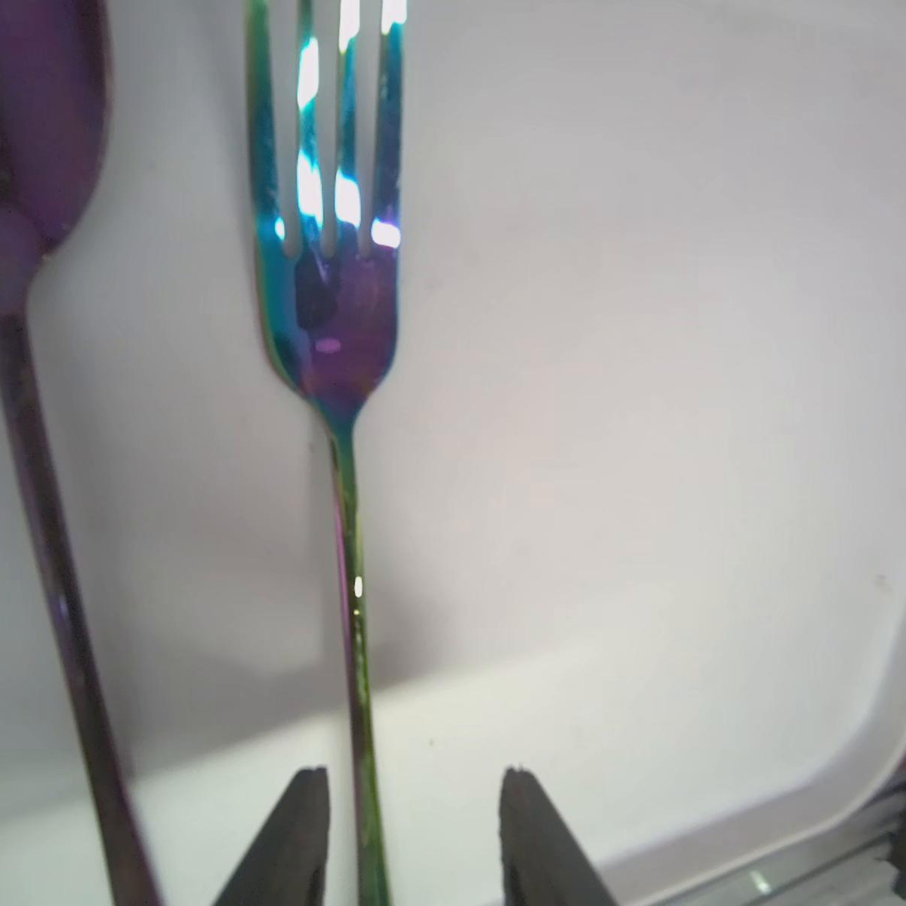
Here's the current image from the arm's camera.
> Would the white tray at x=759, y=221 have to move leftward in the picture to reach its centre?
yes
> Is the white tray at x=759, y=221 neither left of the centre nor in the exact middle of the photo?
yes
